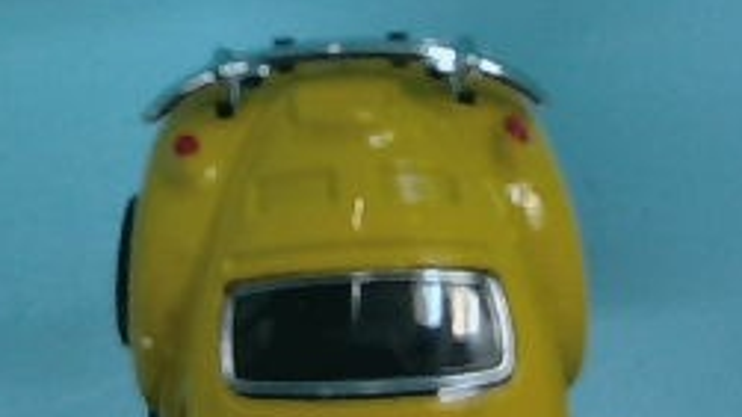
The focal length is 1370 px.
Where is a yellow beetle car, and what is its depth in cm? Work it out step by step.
Pixel: (353, 276)
Edge pixels: (140, 381), (572, 381)
Size in pixels = 572 - 140 = 432 px
True size ≈ 4.2 cm
Depth = focal length · true size / size in pixels = 1370 · 4.2 / 432 = 13.3 cm
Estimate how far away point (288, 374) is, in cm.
12.4
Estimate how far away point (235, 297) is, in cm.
12.7
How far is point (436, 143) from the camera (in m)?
0.134
